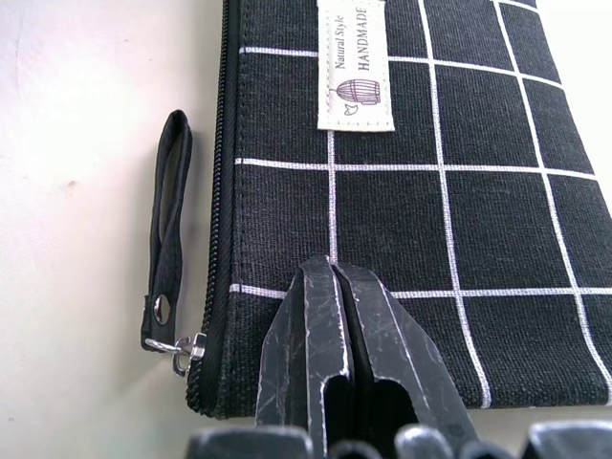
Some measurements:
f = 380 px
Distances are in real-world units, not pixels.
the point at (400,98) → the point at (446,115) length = 1.7 cm
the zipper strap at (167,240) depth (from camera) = 10.9 cm
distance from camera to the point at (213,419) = 9.4 cm
